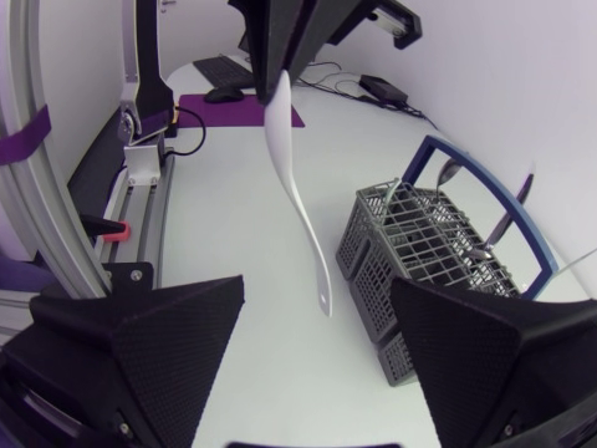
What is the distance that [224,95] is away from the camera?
750 millimetres

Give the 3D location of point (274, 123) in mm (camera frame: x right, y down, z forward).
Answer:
(-9, -37, 101)

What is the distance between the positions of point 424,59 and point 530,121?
0.56 meters

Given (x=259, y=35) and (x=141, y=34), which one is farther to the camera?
(x=141, y=34)

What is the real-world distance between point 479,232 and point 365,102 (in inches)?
27.44

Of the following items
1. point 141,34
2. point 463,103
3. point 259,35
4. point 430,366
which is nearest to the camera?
point 430,366

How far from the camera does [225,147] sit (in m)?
0.59

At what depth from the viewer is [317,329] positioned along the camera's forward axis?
1.066 feet

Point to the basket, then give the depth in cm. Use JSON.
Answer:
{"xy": [433, 254], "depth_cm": 27.4}

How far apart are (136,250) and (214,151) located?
32.0 centimetres

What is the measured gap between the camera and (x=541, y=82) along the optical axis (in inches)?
19.42

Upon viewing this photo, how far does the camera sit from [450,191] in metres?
0.62

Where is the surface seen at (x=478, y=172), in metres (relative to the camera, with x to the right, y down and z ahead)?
(0.170, -0.048, 0.227)

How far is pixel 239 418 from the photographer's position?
0.23 m

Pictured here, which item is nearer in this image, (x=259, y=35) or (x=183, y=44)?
(x=259, y=35)

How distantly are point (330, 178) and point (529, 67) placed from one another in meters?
0.70

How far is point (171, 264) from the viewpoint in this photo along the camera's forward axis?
0.35 m

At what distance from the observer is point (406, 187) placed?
0.34 metres
